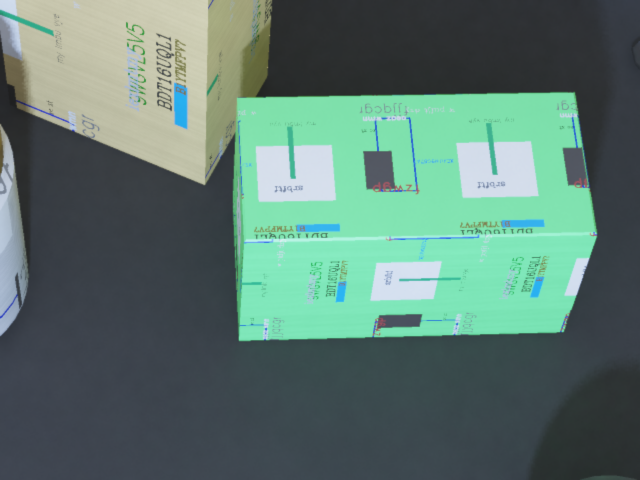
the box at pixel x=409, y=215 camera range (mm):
728
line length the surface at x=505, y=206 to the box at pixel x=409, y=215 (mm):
36
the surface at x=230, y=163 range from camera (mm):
828
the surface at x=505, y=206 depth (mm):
733
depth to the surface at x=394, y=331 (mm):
785
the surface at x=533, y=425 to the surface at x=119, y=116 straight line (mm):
210
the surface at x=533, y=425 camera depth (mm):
772
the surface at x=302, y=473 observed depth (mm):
756
